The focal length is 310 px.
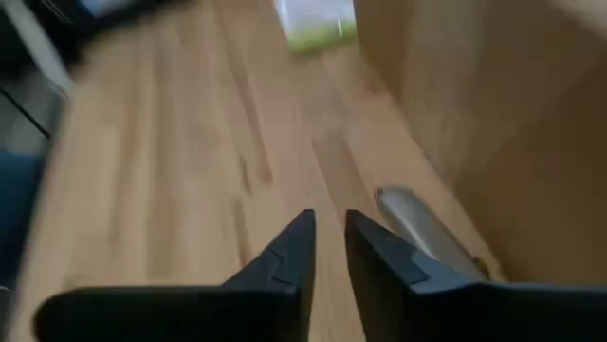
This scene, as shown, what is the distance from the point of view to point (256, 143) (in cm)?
31.0

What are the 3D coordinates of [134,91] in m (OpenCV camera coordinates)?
(-0.230, -0.107, 0.416)

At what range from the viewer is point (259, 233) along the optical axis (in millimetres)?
260

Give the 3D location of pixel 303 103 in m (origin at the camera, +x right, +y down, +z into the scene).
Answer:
(0.001, -0.070, 0.320)

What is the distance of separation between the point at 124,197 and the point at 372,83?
0.930 ft

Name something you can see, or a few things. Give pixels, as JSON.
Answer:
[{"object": "box", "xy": [493, 124]}]

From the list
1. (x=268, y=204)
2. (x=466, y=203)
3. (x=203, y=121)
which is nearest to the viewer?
(x=466, y=203)

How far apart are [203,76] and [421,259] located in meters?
0.38

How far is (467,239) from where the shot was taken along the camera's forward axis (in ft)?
0.69

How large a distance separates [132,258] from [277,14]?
0.34 metres

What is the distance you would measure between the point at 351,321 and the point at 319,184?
110 millimetres

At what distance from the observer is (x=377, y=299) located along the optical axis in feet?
0.24

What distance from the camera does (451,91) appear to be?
174mm

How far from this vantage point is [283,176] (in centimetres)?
28.2

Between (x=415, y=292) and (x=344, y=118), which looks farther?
(x=344, y=118)

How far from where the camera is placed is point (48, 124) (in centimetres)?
43.2

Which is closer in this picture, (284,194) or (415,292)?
(415,292)

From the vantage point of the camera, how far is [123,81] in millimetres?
436
